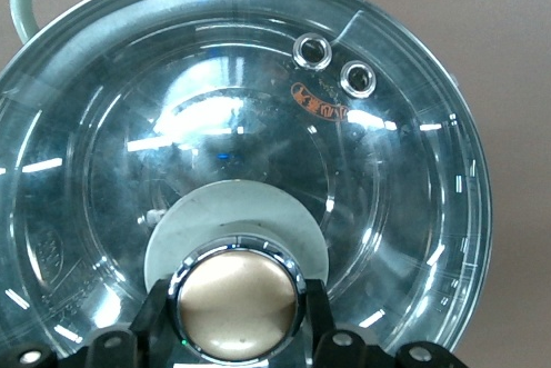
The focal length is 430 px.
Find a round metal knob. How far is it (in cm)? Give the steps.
Position in the image: (239, 305)
Opposite edges: (176, 305), (299, 305)
Size in pixels = 299 - 176 = 123 px
Physical size: about 4.1 cm
Distance from the camera = focal length * physical size / size in pixels = 430 * 4.1 / 123 = 14.3 cm
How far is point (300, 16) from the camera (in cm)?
18.7
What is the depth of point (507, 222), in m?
0.35
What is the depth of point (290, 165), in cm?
20.7
